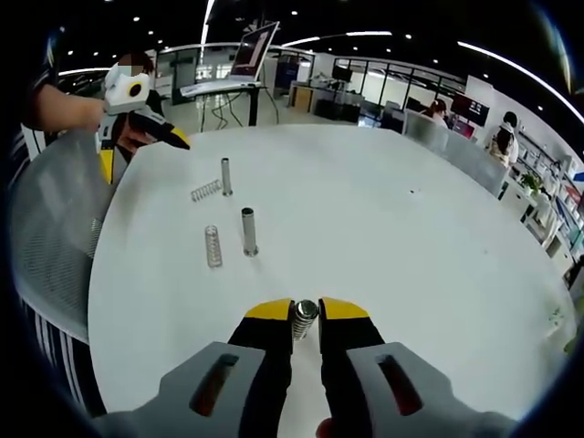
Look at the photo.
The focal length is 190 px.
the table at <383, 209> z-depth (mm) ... 303
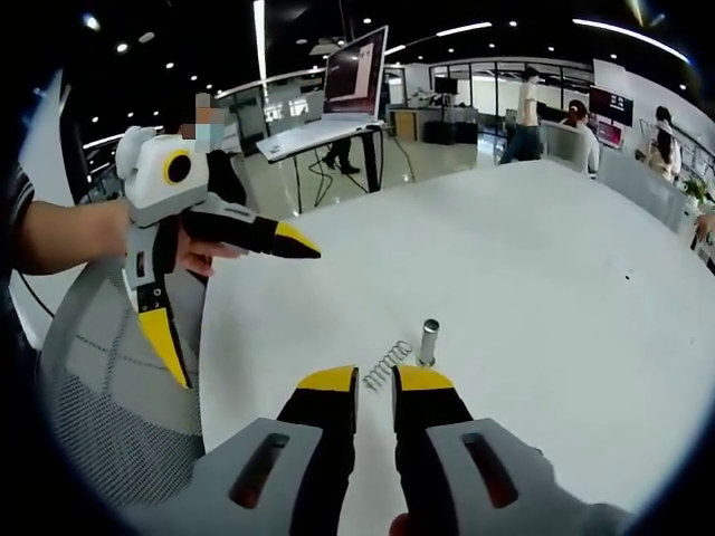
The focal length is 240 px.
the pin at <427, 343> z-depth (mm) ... 165
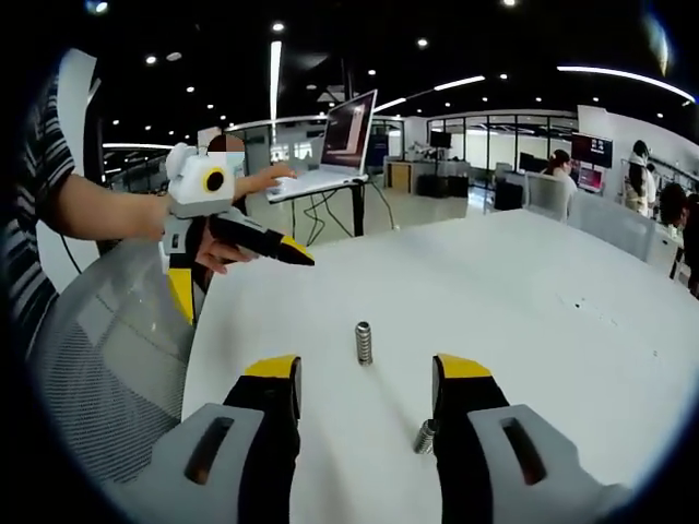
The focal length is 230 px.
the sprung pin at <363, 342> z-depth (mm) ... 228
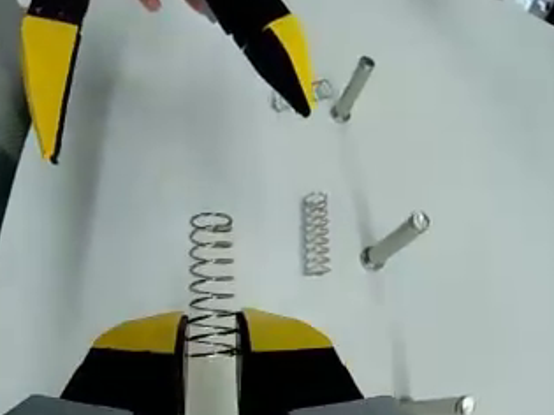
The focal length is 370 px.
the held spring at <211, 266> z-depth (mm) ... 206
